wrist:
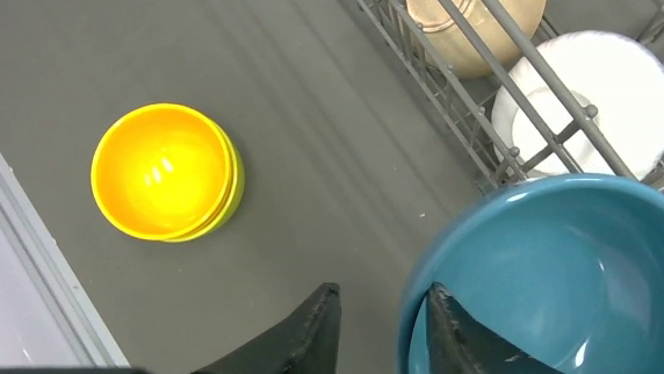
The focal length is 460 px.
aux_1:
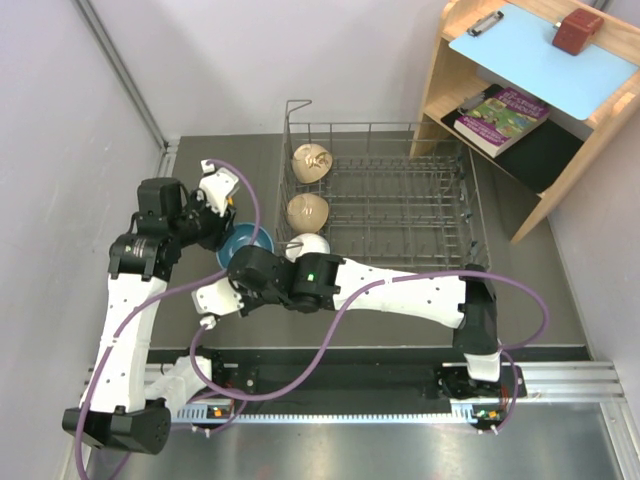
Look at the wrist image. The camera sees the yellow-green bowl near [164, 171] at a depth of 38.8 cm.
